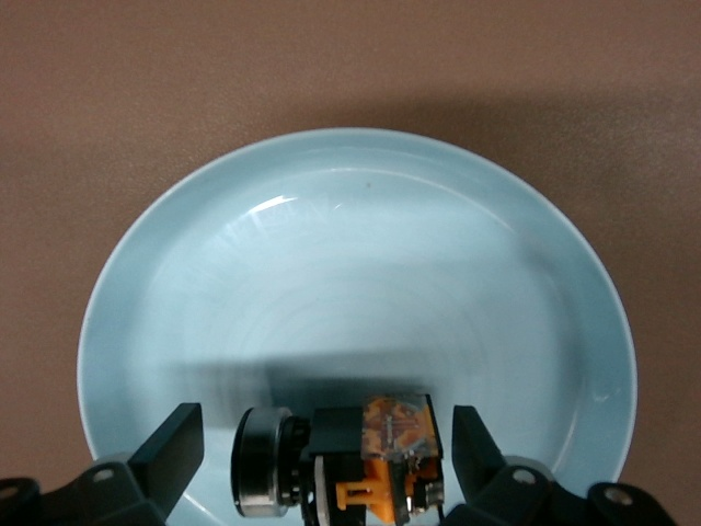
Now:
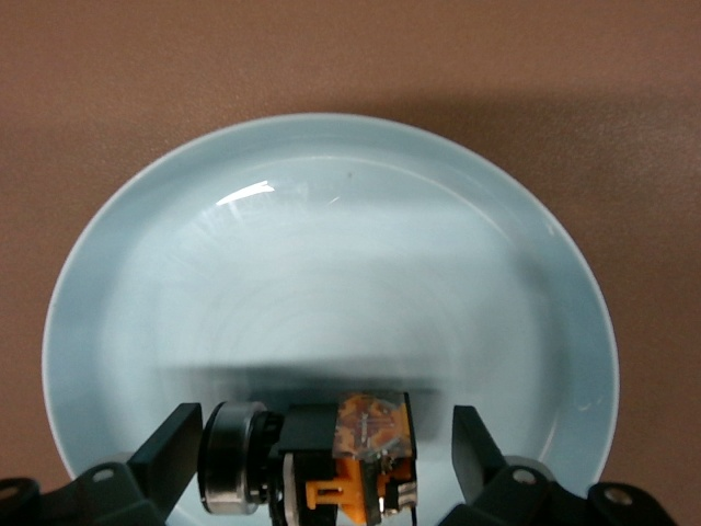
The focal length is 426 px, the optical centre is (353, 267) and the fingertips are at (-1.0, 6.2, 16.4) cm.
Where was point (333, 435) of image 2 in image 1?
[360, 438]
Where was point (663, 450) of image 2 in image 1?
[682, 444]
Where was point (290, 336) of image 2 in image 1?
[313, 340]
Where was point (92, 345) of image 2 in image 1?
[125, 355]
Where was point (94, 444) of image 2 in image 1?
[125, 444]
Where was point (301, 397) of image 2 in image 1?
[326, 400]
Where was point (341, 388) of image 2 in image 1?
[363, 388]
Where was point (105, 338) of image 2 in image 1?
[137, 347]
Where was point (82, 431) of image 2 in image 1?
[113, 431]
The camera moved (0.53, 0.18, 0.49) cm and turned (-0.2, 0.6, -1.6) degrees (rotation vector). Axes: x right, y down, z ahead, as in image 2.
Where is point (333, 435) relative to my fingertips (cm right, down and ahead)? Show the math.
Match in image 1: (360, 438)
Lens distortion: small
Without the rotation = (360, 438) rotated by (0.2, -0.6, 1.6) degrees = (351, 436)
Shift in x = 351 - 333 = 18 px
Pixels from centre = 351 - 353 = -2 px
Depth = (focal length × move right - pixels from centre × move ahead) / shift = (426 × 0.53 - (-2) × 0.49) / 18 = (225.78 - (-0.98)) / 18 = 226.76 / 18 = 12.6 cm
Right of the camera = (x - centre x) × depth / focal length = (333 - 353) × 12.6 / 426 = -0.6 cm
Down from the camera = (y - centre y) × depth / focal length = (435 - 267) × 12.6 / 426 = 5.0 cm
From the fingertips = (right, down, depth) - fingertips = (-0.6, 5.0, 12.6) - (-1.0, 6.2, 16.4) = (0.4, -1.2, -3.8) cm
If I closed now, would that point be between the fingertips? maybe
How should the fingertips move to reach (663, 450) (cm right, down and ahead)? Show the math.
Match in image 1: (682, 444)
Lens distortion: small
Without the rotation = (682, 444) rotated by (0.2, -0.6, 1.6) degrees = (669, 450)
Shift in x = 669 - 663 = 6 px, too small to triangulate
Depth by eye ≈ 15.9 cm
Right of the camera = (x - centre x) × depth / focal length = (663 - 353) × 15.9 / 426 = 11.6 cm
Down from the camera = (y - centre y) × depth / focal length = (450 - 267) × 15.9 / 426 = 6.8 cm
From the fingertips = (right, down, depth) - fingertips = (11.6, 6.8, 15.9) - (-1.0, 6.2, 16.4) = (12.6, 0.6, -0.5) cm
If I closed now, would that point be between the fingertips? no
